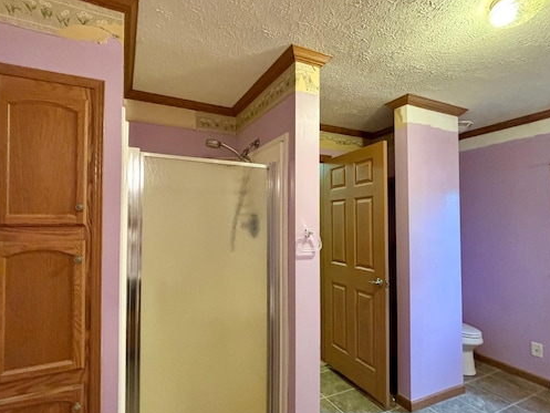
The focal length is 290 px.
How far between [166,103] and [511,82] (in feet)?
8.15

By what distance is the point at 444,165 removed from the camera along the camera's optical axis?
8.10ft

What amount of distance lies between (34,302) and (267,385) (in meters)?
1.28

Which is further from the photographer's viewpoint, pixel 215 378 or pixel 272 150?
pixel 272 150

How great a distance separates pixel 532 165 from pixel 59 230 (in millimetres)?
3549

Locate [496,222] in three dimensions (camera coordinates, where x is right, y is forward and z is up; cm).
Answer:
(210, 294, -16)

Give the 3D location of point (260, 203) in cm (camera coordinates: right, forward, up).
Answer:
(-10, 172, 2)

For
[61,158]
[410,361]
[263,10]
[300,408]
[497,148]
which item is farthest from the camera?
[497,148]

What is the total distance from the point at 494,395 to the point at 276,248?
2.23 metres

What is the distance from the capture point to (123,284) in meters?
1.28

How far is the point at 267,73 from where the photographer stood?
1.87m

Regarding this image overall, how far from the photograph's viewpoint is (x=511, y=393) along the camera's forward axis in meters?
2.42

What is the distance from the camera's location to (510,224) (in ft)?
9.34

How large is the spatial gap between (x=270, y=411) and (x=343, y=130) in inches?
100.0

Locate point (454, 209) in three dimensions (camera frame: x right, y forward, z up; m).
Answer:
(1.45, 2.48, -0.03)

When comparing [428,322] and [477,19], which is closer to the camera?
[477,19]

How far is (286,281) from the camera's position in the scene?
170cm

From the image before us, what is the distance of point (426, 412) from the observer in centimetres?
214

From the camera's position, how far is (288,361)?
165 cm

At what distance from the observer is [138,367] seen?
4.34ft

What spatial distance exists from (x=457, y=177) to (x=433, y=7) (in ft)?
5.05

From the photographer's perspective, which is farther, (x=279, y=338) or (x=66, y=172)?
(x=279, y=338)

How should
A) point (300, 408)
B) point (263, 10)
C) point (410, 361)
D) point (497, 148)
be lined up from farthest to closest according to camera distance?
point (497, 148) > point (410, 361) > point (300, 408) > point (263, 10)
